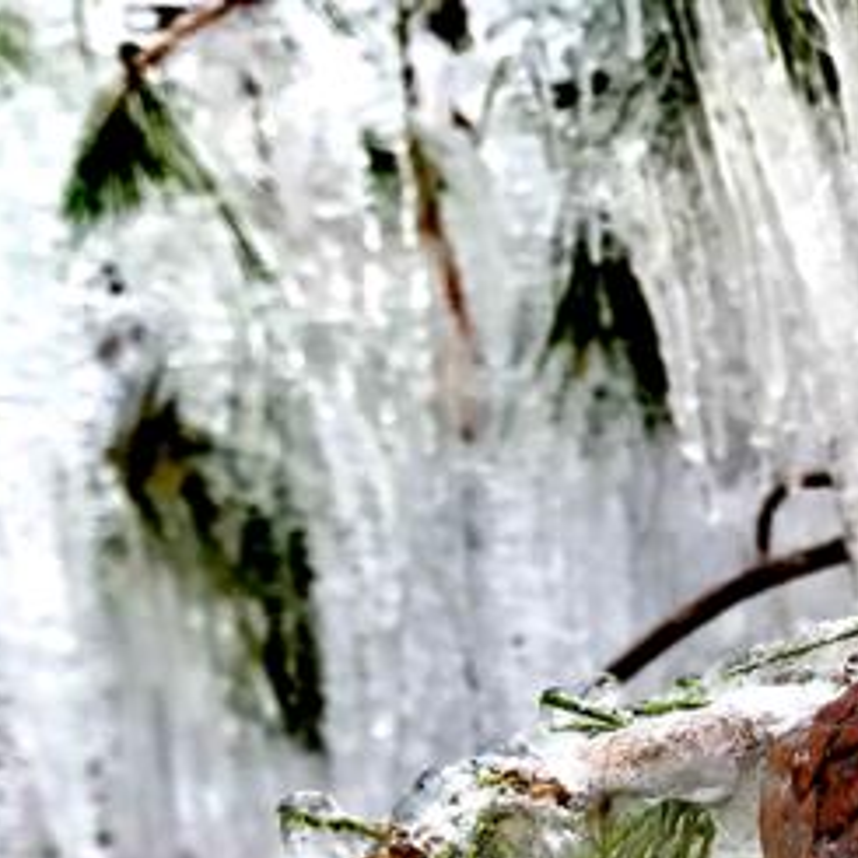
depth from camera for the twig located at (726, 600)
Measure in cm. Round it. Write numbers in words.
sixty-six centimetres
